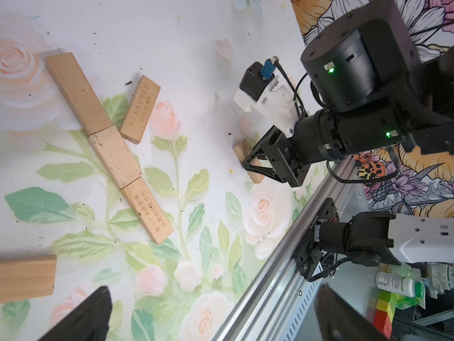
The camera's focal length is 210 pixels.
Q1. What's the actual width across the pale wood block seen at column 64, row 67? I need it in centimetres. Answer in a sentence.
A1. A gripper closing on the pale wood block seen at column 64, row 67 needs an opening of about 2.6 cm.

